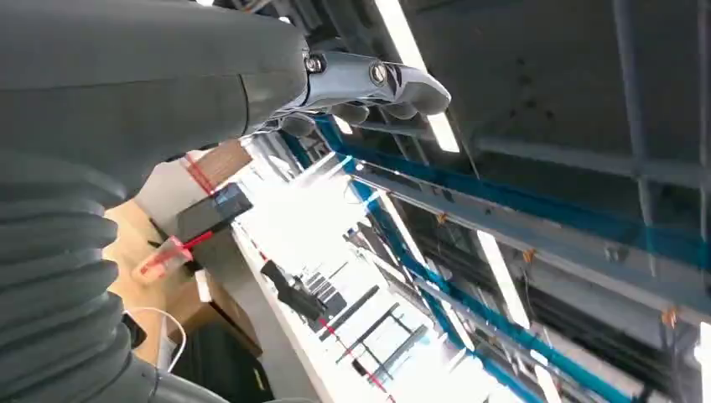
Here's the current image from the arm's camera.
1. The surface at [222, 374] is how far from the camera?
0.662 m
